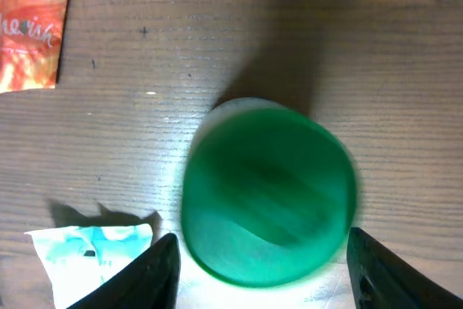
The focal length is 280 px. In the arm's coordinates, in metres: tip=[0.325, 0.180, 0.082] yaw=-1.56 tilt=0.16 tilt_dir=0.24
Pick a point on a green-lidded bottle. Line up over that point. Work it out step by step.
Green-lidded bottle: pixel (271, 185)
Where the gripper would land: (263, 168)
Offset right in the image ≈ 0.004 m
Offset up in the image ≈ 0.024 m (measured in the arm's xy plane; from this camera angle, the point appears below the landing spot)
Image right, in the arm's axes = (cos(yaw), sin(yaw)) = (cos(-1.56), sin(-1.56)) = (0.011, -1.000)
Image up, in the arm's axes = (-sin(yaw), cos(yaw)) = (1.000, 0.011)
Move = offset right × image right + offset up × image up = 0.004 × (0.011, -1.000) + 0.024 × (1.000, 0.011) = (0.024, -0.004) m
Target = tip + move = (0.325, 0.180) + (0.024, -0.004) = (0.349, 0.176) m
Length of the move = √(0.024² + (-0.004)²) = 0.024 m
Lined up to begin with (within 0.02 m)? 0.024 ≥ 0.02, so no
